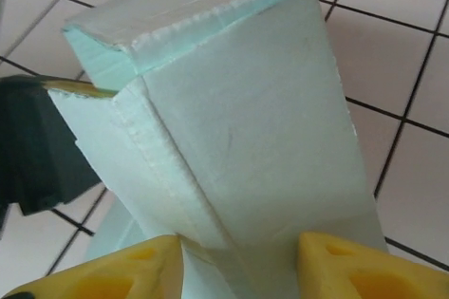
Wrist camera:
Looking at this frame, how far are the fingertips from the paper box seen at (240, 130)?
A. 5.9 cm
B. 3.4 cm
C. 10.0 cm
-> B
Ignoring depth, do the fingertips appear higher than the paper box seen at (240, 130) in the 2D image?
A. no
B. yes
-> A
